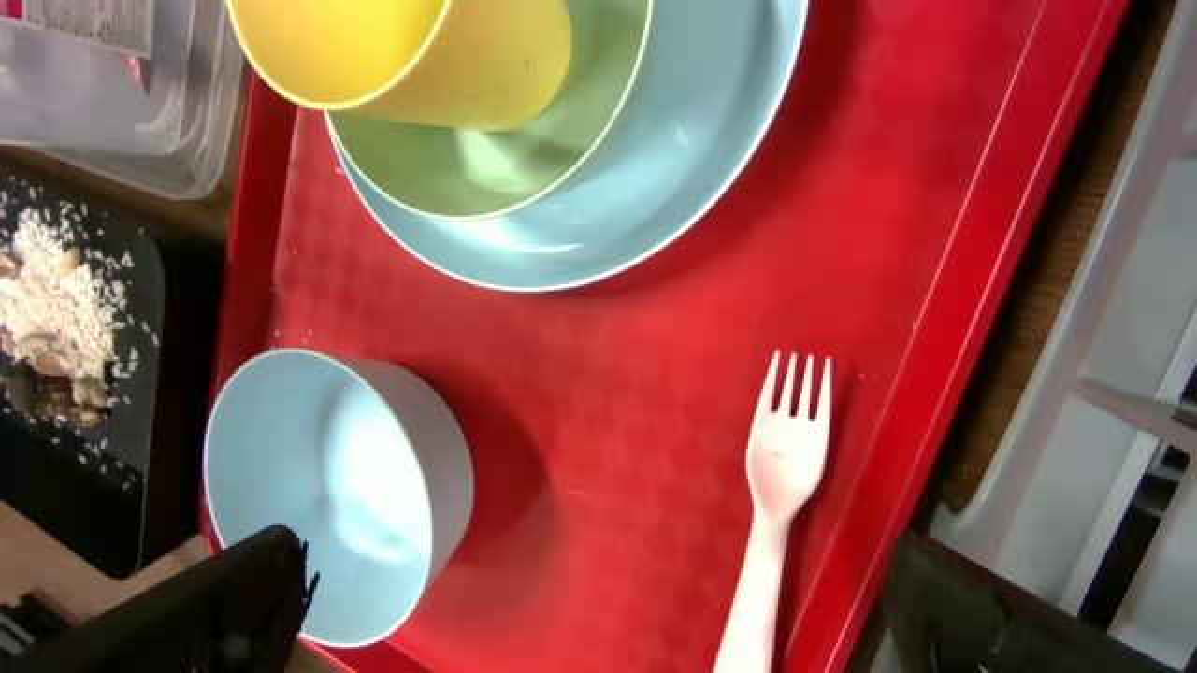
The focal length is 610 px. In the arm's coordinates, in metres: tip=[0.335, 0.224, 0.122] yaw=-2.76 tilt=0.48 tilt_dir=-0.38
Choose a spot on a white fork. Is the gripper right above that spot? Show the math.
White fork: at (788, 440)
Spot straight below the gripper: (723, 400)
Gap right in the image: about 0.022 m
Gap up in the image: about -0.011 m
Image right, in the arm's axes = (cos(yaw), sin(yaw)) = (cos(-2.76), sin(-2.76)) = (-0.928, -0.372)
Image up, in the arm's axes = (-sin(yaw), cos(yaw)) = (0.372, -0.928)
Move = gap right * image right + gap up * image up = 0.022 * (-0.928, -0.372) + (-0.011) * (0.372, -0.928) = (-0.025, 0.002) m
New position = tip + move = (0.335, 0.224) + (-0.025, 0.002) = (0.310, 0.226) m
Distance to move = sqrt((-0.025)^2 + 0.002^2) = 0.025 m
Lined up (within 0.02 m)? 0.025 >= 0.02, so no
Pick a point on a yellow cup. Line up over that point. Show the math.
Yellow cup: at (425, 62)
Spot straight below the gripper: (723, 400)
Gap right in the image: about -0.057 m
Gap up in the image: about 0.093 m
Image right, in the arm's axes = (cos(yaw), sin(yaw)) = (cos(-2.76), sin(-2.76)) = (-0.928, -0.372)
Image up, in the arm's axes = (-sin(yaw), cos(yaw)) = (0.372, -0.928)
Move = gap right * image right + gap up * image up = -0.057 * (-0.928, -0.372) + 0.093 * (0.372, -0.928) = (0.087, -0.065) m
New position = tip + move = (0.335, 0.224) + (0.087, -0.065) = (0.422, 0.159) m
Distance to move = sqrt(0.087^2 + (-0.065)^2) = 0.109 m
Lined up before the move (within 0.02 m)? 0.109 >= 0.02, so no
